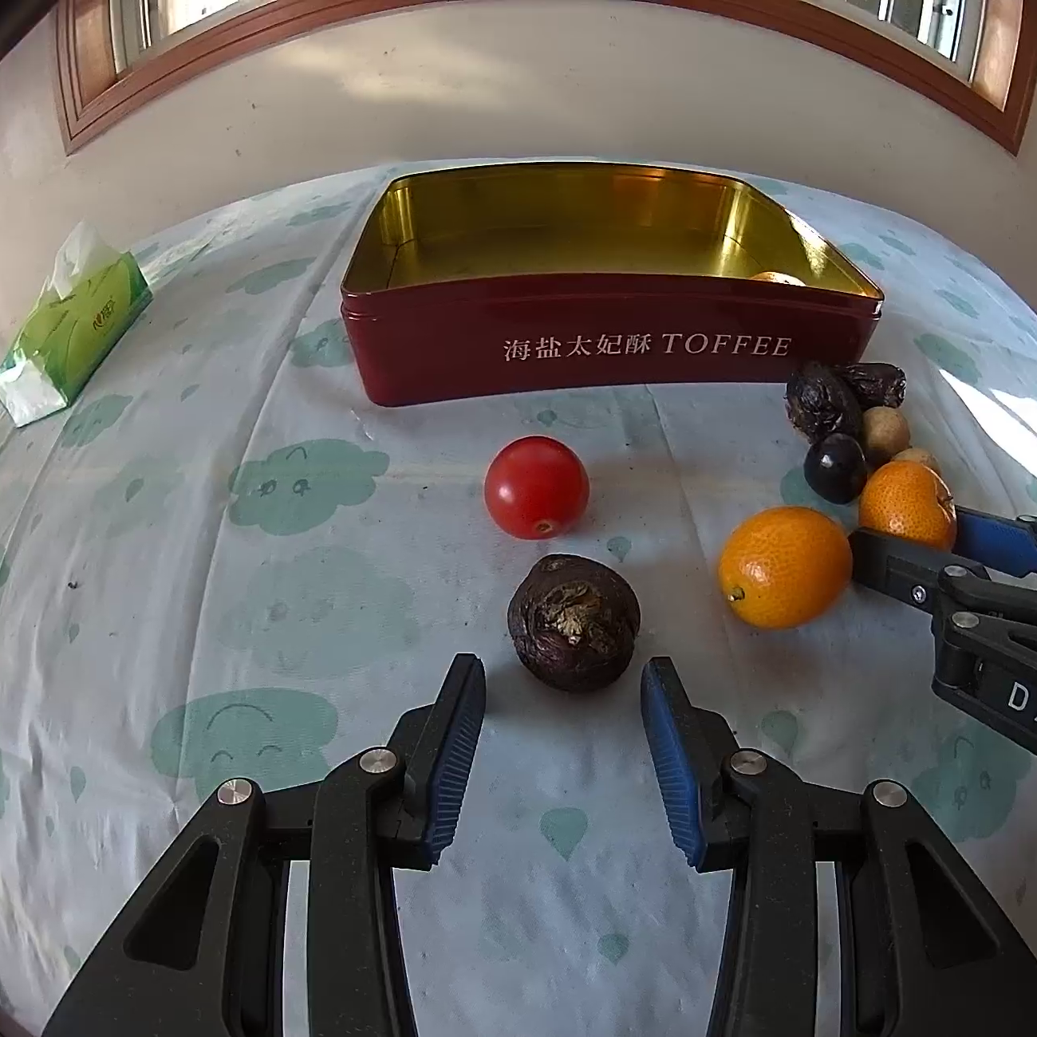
I'm curious how wide the red tomato at (535,486) is.
1. 0.6 centimetres
2. 1.4 centimetres
3. 3.0 centimetres
3
Is the wrinkled dark fruit at (574,623)'s width under 2 centimetres?
1. Yes
2. No
2
Give the depth of the cloud-print cloth at (238,605) relative to the camera.
1. 13.6 centimetres
2. 25.1 centimetres
1
